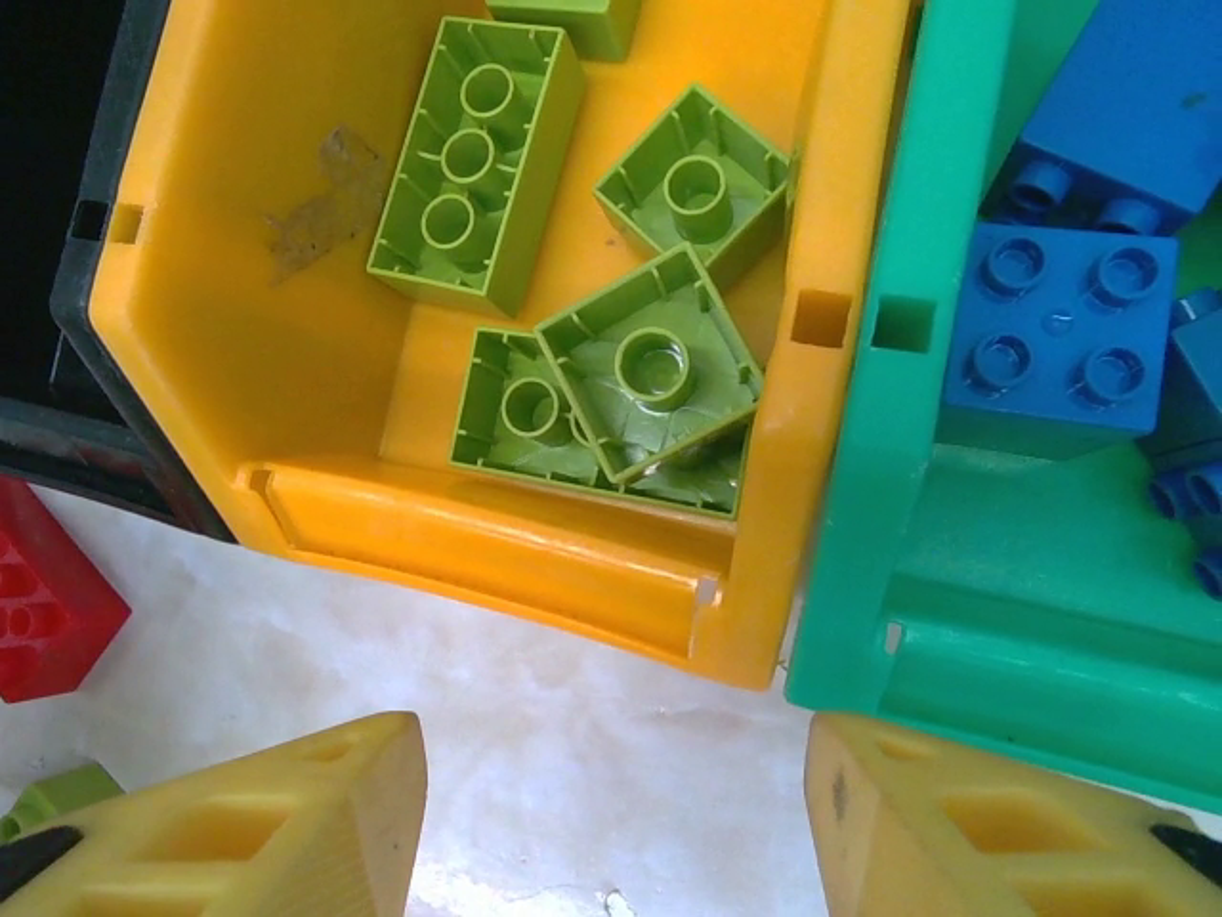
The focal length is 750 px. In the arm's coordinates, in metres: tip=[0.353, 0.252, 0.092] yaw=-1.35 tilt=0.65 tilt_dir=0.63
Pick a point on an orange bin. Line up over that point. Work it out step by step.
Orange bin: at (485, 545)
Going straight down, the gripper lands at: (689, 691)
Offset right in the picture: about -0.036 m
Offset up in the picture: about 0.028 m
Picture right, in the arm's axes = (cos(yaw), sin(yaw)) = (cos(-1.35), sin(-1.35)) = (0.219, -0.976)
Picture up, in the arm's axes = (-sin(yaw), cos(yaw)) = (0.976, 0.219)
Move = offset right * picture right + offset up * picture up = -0.036 * (0.219, -0.976) + 0.028 * (0.976, 0.219) = (0.019, 0.041) m
Goal = tip + move = (0.353, 0.252) + (0.019, 0.041) = (0.372, 0.293) m
Length of the move = sqrt(0.019^2 + 0.041^2) = 0.045 m
Lined up before the move (within 0.02 m)? 0.045 >= 0.02, so no
